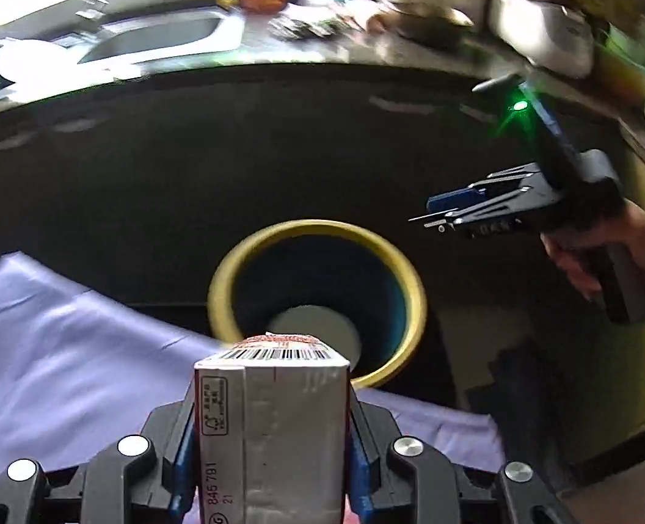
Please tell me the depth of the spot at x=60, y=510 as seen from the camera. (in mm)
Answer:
The camera is separated from the spot at x=60, y=510 by 50 millimetres.
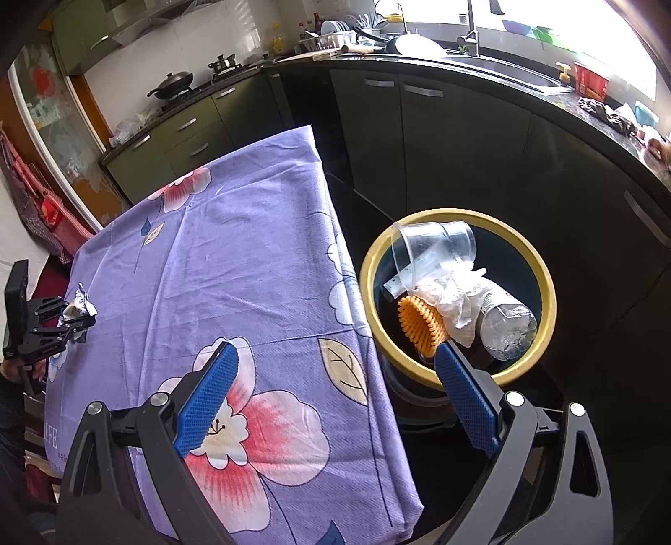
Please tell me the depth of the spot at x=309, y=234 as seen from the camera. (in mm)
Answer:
The camera is separated from the spot at x=309, y=234 by 264 millimetres.
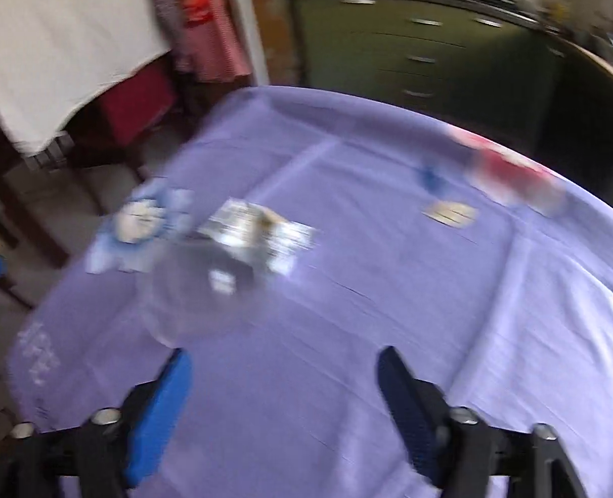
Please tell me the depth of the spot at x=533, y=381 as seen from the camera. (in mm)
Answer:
The camera is separated from the spot at x=533, y=381 by 172 millimetres.
